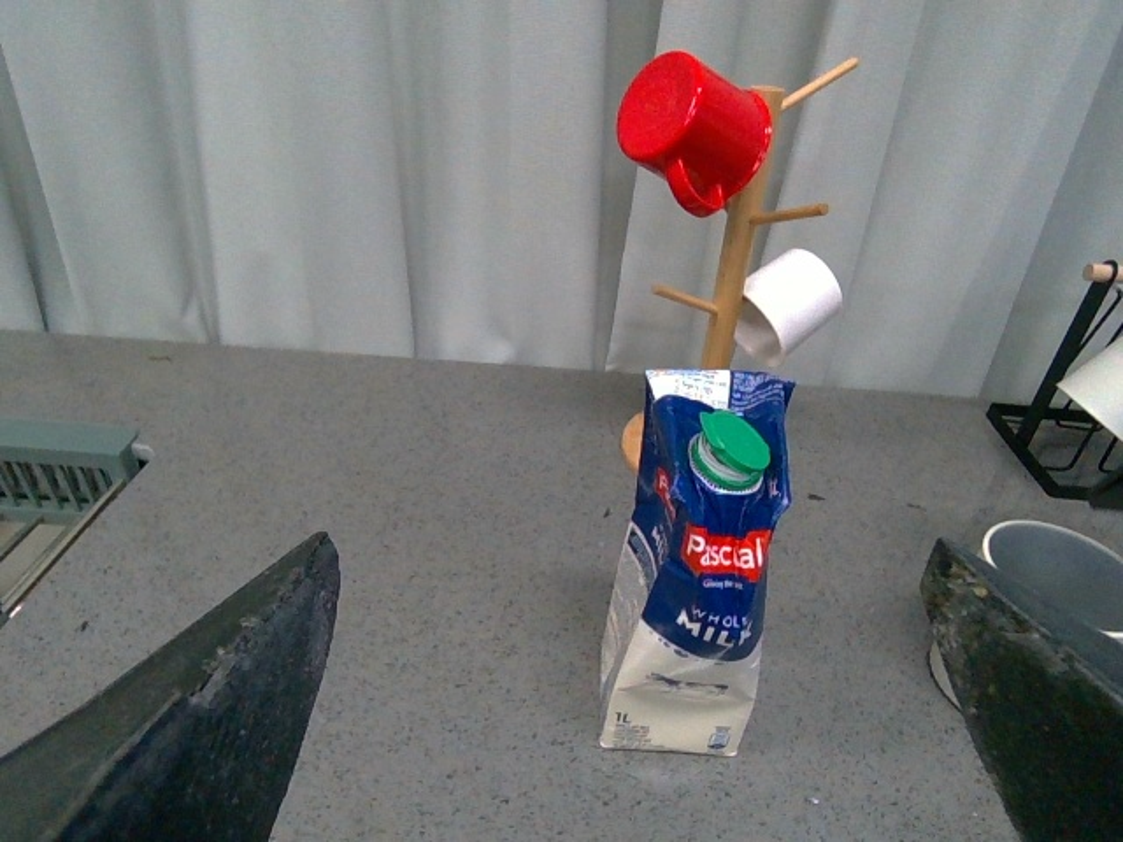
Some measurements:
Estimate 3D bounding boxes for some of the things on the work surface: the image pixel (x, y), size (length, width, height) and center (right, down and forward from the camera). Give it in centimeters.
- blue milk carton: [681, 644]; [7.7, 7.2, 20.0]; [6.1, 8.6, 32.9] cm

